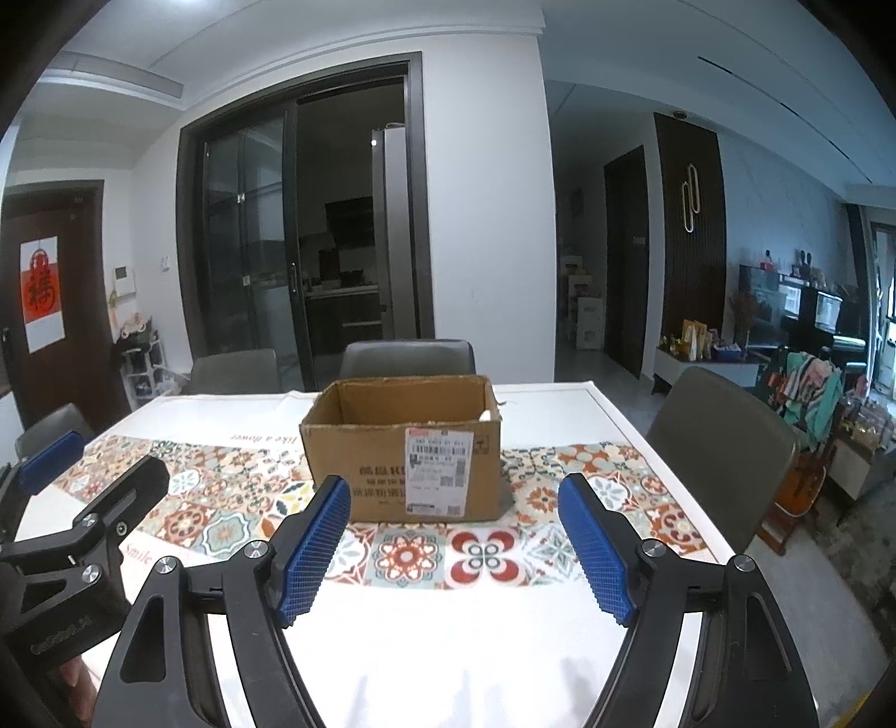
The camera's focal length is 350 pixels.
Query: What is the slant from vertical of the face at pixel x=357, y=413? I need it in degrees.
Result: 2
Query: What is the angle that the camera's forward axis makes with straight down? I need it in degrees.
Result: 72
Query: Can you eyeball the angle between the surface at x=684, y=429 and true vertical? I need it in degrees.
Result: 30
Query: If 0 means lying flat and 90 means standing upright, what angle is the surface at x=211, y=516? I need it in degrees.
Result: 0
